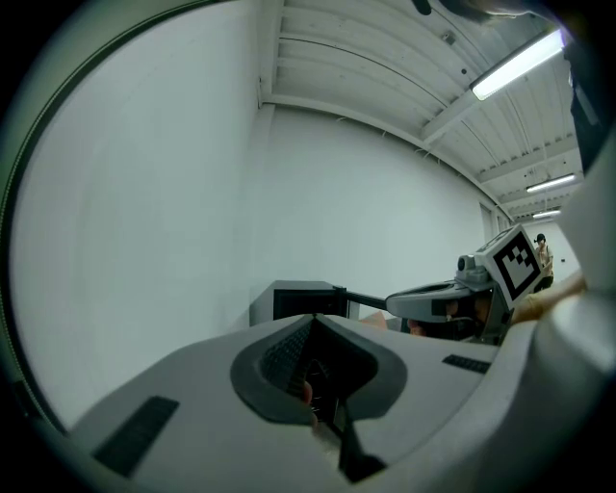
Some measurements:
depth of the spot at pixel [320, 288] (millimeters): 788
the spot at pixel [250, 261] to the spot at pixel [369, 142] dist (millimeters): 1688
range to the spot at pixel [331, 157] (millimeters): 1246
